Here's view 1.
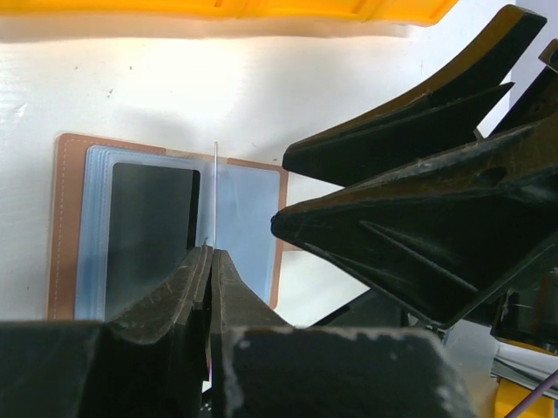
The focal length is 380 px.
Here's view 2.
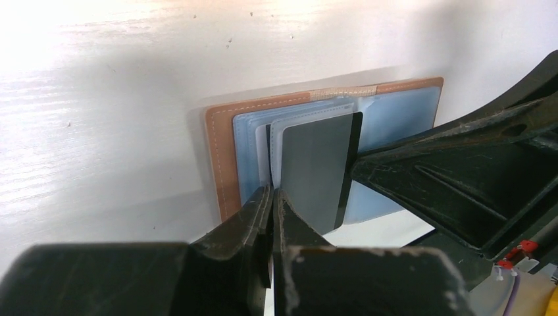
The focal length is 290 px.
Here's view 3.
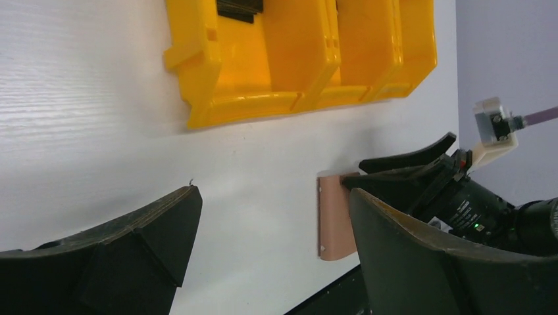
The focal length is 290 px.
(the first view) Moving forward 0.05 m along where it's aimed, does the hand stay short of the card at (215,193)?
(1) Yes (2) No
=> 1
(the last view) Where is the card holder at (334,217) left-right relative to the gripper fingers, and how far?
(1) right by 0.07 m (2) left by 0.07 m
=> 1
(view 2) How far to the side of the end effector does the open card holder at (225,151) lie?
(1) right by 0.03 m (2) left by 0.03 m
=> 2
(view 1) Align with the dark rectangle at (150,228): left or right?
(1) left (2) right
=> 1
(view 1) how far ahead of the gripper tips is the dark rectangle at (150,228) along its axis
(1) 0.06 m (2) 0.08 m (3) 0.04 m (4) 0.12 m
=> 3
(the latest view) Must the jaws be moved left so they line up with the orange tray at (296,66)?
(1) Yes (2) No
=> 2
